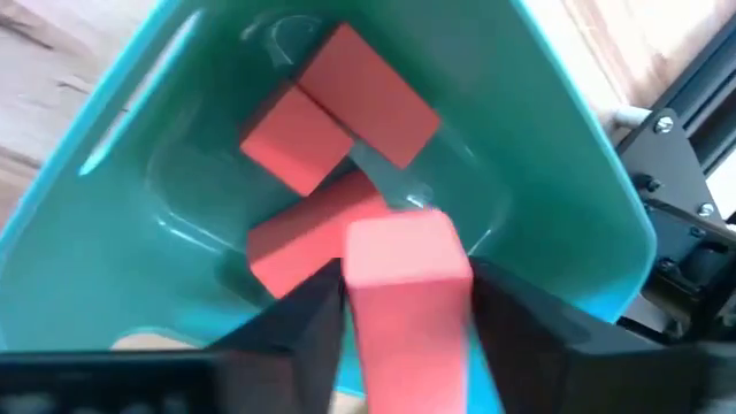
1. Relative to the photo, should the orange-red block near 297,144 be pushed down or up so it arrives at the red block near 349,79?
up
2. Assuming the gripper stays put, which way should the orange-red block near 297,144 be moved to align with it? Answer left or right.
right
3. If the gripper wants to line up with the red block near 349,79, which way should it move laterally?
left
